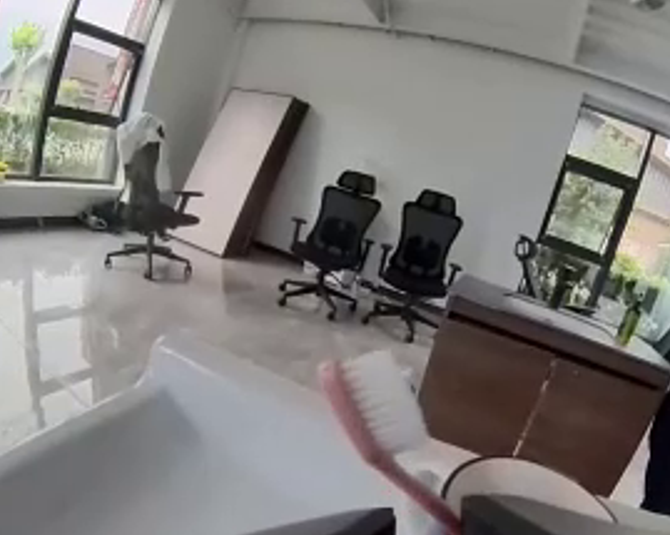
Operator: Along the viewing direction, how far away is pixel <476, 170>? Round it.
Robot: Around 308 centimetres
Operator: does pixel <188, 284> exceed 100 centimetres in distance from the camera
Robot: Yes
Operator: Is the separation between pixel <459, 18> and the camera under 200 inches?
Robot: Yes
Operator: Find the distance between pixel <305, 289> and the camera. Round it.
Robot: Around 272 centimetres
